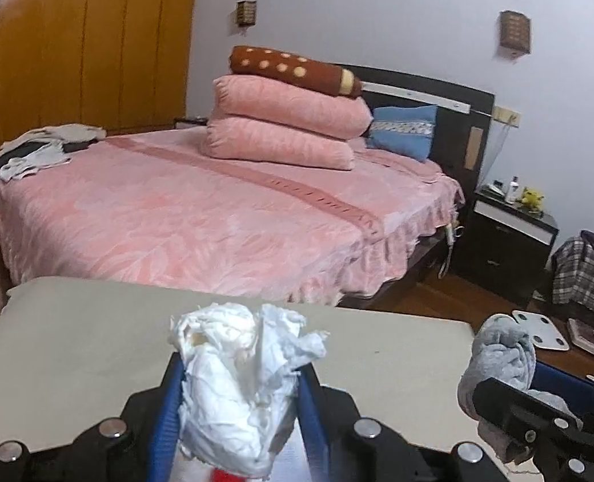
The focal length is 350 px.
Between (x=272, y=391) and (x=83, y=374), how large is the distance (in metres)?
0.245

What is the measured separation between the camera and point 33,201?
76.3 centimetres

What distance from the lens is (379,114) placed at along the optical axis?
2.075 meters

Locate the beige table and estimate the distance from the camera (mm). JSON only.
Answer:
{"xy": [38, 361], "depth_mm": 247}

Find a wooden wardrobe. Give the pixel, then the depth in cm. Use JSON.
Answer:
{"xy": [38, 47], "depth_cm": 192.9}

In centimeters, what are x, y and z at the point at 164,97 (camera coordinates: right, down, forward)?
(-126.3, -148.2, 315.2)

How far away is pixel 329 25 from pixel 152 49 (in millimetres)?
1707

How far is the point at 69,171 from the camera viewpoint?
996 mm

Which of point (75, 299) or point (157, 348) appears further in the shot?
point (75, 299)

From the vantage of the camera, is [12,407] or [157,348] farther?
[157,348]

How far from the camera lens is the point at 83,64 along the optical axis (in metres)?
2.333

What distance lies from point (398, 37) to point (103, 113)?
8.215 ft

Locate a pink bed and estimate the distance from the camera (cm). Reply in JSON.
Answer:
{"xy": [209, 207], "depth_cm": 81.3}

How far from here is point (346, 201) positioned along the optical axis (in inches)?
41.94

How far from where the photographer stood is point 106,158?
3.998 feet

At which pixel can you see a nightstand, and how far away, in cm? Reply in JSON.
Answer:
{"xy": [506, 235], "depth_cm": 160.0}

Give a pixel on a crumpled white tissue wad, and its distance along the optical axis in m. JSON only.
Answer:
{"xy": [238, 384], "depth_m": 0.101}

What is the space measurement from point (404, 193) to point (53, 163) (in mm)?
1364

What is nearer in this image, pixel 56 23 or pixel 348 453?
pixel 348 453

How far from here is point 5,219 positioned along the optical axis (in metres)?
0.932

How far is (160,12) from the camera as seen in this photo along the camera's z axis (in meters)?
2.719

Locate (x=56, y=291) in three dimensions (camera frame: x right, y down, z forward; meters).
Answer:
(-0.290, 0.056, 0.351)
